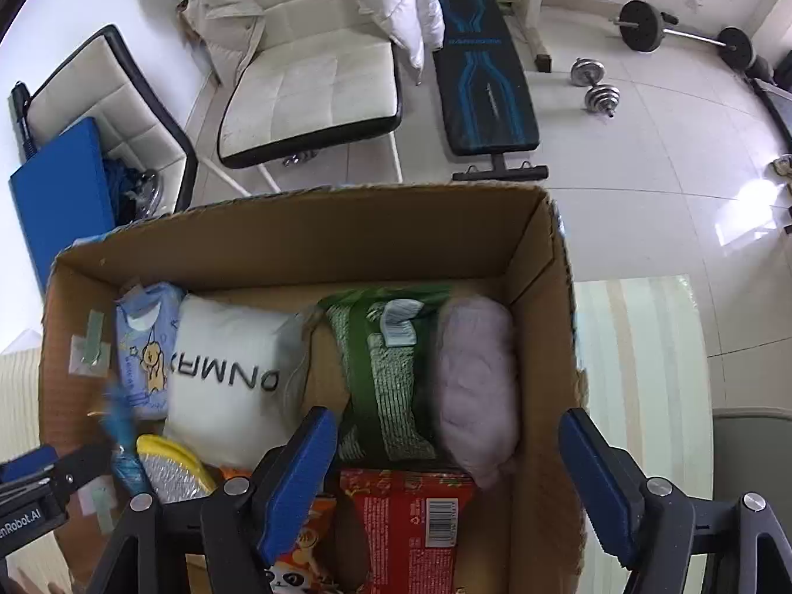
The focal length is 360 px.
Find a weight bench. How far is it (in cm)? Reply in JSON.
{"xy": [484, 77], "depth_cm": 96.6}
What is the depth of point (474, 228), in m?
0.169
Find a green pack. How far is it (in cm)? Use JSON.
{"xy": [391, 377], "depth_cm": 17.9}
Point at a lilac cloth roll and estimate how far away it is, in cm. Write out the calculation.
Position in the image: (479, 388)
Edges: (431, 394), (516, 389)
Apparent size = sqrt((516 - 431)^2 + (394 - 389)^2) = 85 px
Real size ≈ 4.5 cm
Depth = focal length * real size / apparent size = 360 * 4.5 / 85 = 19.1 cm
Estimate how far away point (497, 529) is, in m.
0.204
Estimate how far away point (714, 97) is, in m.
1.187
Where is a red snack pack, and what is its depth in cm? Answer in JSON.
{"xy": [408, 535], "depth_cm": 17.5}
